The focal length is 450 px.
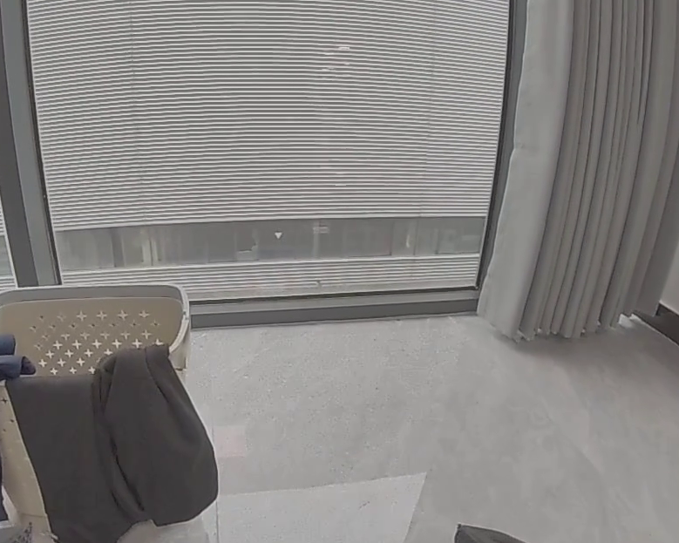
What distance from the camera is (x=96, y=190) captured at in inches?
46.26

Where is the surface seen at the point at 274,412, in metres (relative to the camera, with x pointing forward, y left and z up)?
(0.998, 0.139, -0.321)

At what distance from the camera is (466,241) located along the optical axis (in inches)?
63.13

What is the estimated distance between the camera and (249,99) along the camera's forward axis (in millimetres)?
1226

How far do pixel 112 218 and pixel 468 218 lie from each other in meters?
1.155

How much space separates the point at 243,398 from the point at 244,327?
35.9cm

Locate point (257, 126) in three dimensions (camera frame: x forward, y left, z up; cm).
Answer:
(126.0, 22.2, 41.5)

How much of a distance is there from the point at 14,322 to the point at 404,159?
1168mm

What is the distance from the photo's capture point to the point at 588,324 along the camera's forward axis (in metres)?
1.434

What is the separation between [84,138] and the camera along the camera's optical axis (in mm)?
1115

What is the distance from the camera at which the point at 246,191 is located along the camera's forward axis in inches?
51.80

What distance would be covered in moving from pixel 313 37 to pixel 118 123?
0.594m

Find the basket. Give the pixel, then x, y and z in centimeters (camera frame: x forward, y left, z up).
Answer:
(84, 331), at (74.6, 46.7, -10.9)

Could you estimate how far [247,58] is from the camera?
118.3 centimetres

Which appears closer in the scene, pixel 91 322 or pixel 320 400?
pixel 91 322

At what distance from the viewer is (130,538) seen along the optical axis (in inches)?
24.62

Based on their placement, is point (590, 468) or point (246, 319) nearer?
point (590, 468)

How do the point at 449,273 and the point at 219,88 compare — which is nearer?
the point at 219,88
